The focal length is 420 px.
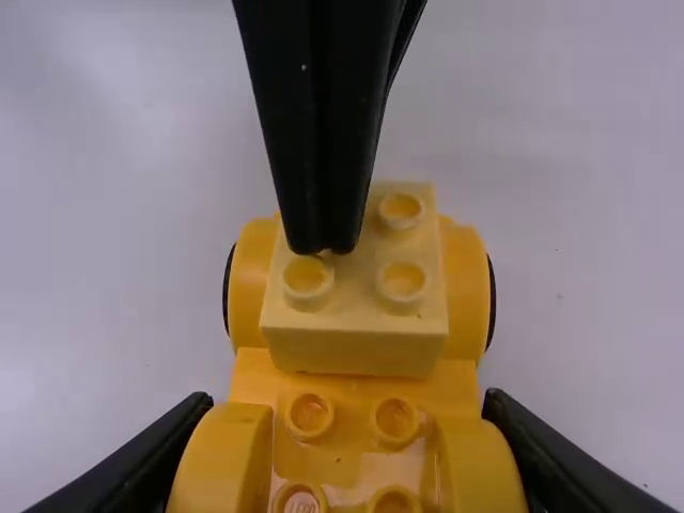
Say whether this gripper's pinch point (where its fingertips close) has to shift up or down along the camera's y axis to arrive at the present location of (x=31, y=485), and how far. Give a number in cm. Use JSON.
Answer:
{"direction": "down", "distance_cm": 2.3}

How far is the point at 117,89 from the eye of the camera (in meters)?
0.193

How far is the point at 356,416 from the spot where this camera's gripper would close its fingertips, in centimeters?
1.3

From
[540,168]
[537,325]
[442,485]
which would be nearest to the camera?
[442,485]

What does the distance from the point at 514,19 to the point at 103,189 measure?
20.4 cm

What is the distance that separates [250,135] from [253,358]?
4.42 inches

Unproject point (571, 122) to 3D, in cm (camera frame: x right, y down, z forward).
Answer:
(9.2, -5.6, 16.8)

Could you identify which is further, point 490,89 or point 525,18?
point 525,18

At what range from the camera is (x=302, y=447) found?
0.080m

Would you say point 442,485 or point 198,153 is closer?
point 442,485

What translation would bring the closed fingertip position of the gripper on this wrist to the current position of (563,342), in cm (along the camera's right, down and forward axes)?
(6.2, -1.2, 2.4)

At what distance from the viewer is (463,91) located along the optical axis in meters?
0.178

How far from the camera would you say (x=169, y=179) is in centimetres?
16.2

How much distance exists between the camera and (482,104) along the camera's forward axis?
174mm

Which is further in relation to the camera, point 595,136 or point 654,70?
point 654,70

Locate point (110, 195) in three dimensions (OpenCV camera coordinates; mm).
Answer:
(-89, -25, 159)

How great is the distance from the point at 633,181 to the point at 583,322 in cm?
6.5

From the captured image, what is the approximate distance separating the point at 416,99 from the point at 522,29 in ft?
0.243

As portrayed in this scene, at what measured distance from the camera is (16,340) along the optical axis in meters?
0.128

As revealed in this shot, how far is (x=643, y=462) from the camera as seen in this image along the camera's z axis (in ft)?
0.333

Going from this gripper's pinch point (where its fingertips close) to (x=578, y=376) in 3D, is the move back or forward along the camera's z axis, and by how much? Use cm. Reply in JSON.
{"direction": "forward", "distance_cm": 1.9}

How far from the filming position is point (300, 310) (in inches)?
2.94

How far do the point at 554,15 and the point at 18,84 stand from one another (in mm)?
260

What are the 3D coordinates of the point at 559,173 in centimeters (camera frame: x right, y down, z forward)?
(8.0, -3.2, 15.3)

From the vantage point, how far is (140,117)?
182mm

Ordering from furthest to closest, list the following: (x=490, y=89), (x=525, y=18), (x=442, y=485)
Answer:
(x=525, y=18), (x=490, y=89), (x=442, y=485)
